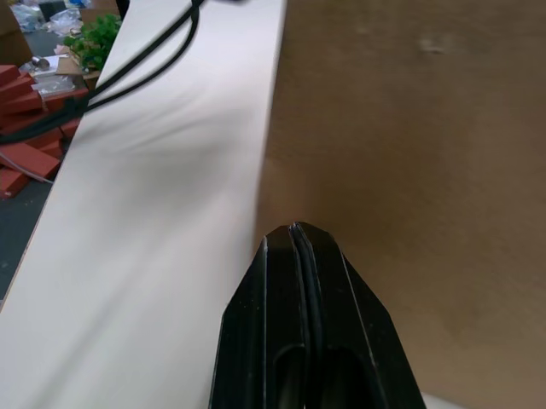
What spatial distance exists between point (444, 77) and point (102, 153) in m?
0.217

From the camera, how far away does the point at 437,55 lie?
0.066 m

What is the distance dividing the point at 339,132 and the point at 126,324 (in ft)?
0.410

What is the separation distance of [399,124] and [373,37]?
0.019 m

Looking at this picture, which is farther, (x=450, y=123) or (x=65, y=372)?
(x=65, y=372)

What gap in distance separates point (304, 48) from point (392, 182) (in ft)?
0.121

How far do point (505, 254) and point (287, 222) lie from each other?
5.3cm

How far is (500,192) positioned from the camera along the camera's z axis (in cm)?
7.2

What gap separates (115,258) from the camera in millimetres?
170

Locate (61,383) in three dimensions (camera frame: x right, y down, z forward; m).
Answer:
(-0.080, 0.071, 0.129)

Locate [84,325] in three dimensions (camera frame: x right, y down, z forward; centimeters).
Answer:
(-8.0, 5.4, 14.6)

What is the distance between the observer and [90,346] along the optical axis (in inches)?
5.51

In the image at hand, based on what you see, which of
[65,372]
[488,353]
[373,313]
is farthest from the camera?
[65,372]

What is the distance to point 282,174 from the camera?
0.289ft

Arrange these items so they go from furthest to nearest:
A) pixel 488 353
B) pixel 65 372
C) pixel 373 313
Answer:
pixel 65 372 > pixel 488 353 > pixel 373 313

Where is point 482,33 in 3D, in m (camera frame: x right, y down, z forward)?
(0.039, -0.031, 0.062)

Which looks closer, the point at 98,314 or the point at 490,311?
the point at 490,311

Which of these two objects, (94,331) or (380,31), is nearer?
(380,31)

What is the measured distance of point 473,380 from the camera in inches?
3.88

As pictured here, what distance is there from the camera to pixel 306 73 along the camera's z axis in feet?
0.249

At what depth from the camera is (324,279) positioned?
66 millimetres

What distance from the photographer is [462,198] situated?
7.5 centimetres
